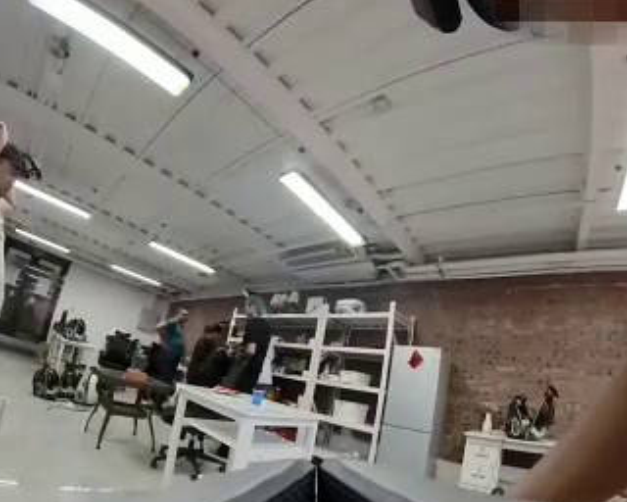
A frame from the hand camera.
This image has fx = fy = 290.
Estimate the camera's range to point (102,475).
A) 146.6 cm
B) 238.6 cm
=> A
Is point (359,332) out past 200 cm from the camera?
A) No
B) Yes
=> B
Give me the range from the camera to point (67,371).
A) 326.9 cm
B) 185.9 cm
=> A
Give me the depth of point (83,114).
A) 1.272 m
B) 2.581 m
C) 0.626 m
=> B
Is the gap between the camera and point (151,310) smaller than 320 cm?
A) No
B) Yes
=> A
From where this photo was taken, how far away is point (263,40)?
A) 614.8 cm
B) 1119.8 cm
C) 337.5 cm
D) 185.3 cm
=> D
